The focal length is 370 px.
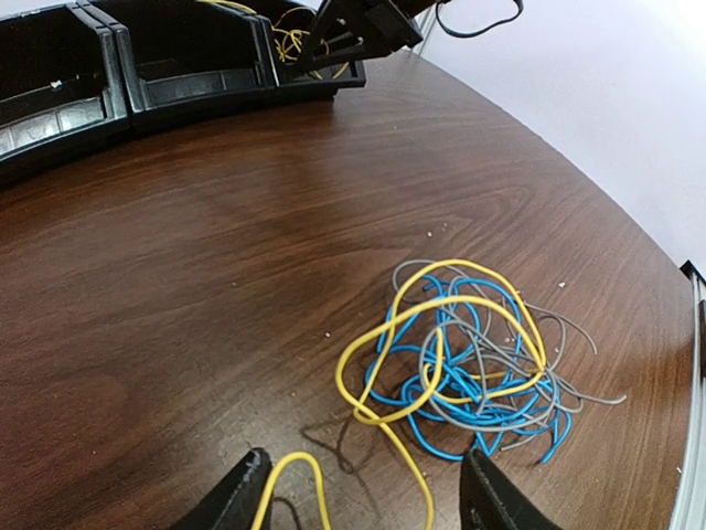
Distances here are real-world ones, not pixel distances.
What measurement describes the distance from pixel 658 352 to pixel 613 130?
16.66 inches

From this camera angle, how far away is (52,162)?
0.171m

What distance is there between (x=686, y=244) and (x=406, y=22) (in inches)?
23.86

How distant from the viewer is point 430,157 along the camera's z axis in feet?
1.123

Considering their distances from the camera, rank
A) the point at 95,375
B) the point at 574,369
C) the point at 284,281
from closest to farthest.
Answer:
1. the point at 95,375
2. the point at 284,281
3. the point at 574,369

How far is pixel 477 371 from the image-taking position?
0.607 feet

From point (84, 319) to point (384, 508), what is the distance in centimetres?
15.2

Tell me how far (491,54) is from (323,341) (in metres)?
0.697

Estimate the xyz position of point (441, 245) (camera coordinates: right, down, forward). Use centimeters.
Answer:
(5.5, -2.1, 25.3)

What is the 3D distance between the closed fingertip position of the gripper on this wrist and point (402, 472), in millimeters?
59

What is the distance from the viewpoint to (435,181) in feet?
1.020

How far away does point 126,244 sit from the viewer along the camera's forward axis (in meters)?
0.167

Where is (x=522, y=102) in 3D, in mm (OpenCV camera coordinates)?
(302, -329, 606)

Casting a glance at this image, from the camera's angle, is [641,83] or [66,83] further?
[641,83]

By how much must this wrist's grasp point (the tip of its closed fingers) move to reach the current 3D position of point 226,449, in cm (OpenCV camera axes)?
(-5.3, 1.3, 3.2)

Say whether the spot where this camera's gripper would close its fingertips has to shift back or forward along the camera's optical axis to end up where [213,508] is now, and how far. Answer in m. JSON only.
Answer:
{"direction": "back", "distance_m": 0.032}

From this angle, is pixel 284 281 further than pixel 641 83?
No

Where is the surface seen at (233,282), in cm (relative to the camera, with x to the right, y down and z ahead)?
(-6.4, 0.3, 17.7)

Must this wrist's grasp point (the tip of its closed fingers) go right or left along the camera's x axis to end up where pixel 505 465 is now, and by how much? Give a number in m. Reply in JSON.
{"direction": "right", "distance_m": 0.069}

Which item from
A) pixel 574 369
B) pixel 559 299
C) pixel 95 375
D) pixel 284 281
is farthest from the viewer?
pixel 559 299

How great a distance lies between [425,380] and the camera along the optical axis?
0.521ft

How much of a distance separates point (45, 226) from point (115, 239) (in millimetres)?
47

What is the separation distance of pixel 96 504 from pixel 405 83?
1.848ft

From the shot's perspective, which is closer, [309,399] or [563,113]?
[309,399]

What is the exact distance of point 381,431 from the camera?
0.151 m

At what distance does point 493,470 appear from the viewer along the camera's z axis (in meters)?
0.077

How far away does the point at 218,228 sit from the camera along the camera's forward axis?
0.196 m
